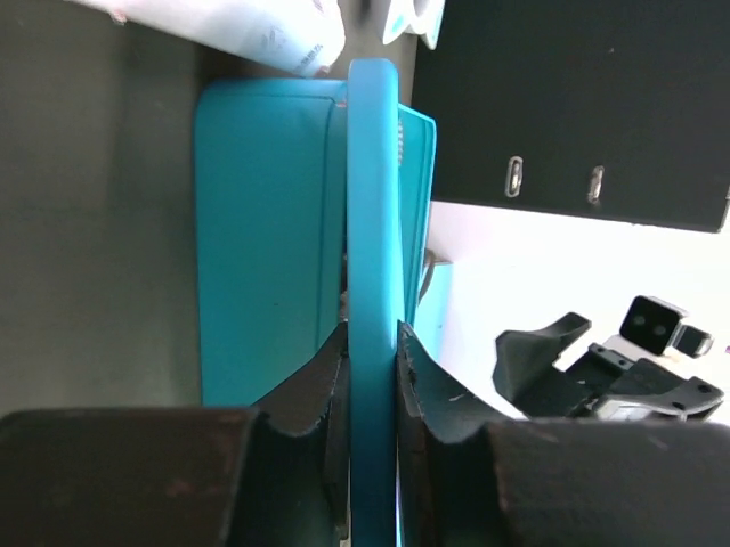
depth of the point at (513,70) (centimetres): 44.4
the point at (503,372) distance from viewpoint (centimetres): 33.4
direct distance the point at (638,26)–the point at (412,524) (centimetres): 49.3
distance camera to the point at (470,259) (centimetres): 77.6
far object the point at (274,278) vs the point at (18,365): point at (274,278)
further back: the point at (638,26) or the point at (412,524): point at (638,26)
d(the point at (274,278), the point at (503,372)) (centimetres): 23.0
est. distance the point at (513,70) to the point at (18,365) (centimetres): 46.6
